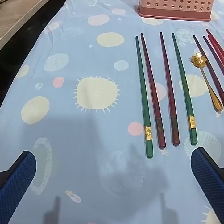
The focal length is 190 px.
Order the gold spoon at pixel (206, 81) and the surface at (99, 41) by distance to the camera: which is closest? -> The gold spoon at pixel (206, 81), by the look of it.
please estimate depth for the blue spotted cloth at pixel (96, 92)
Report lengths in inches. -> Around 11 in.
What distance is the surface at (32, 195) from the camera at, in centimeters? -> Its depth is about 19 cm.
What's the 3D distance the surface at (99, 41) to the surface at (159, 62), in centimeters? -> It comes to 12 cm.
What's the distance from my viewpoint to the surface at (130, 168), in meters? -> About 0.20 m from the camera.
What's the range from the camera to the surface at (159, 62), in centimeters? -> I'd estimate 30 cm.
